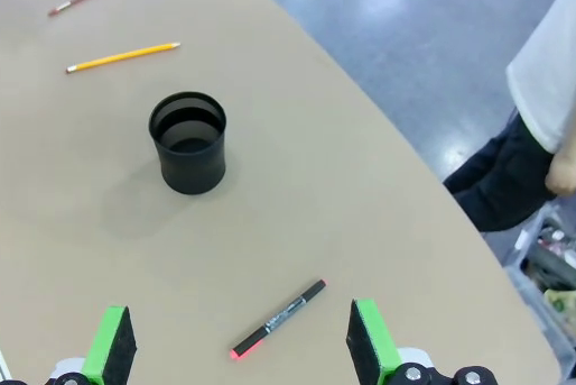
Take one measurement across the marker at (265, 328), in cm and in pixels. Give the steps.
Real size: about 13.3 cm
Edge pixels: (233, 357), (323, 279)
Size in the image = sqrt((323 - 233)^2 + (357 - 279)^2) = 119 px
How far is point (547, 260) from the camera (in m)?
1.204
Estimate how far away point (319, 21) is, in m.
1.998
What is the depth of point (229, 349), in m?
0.423
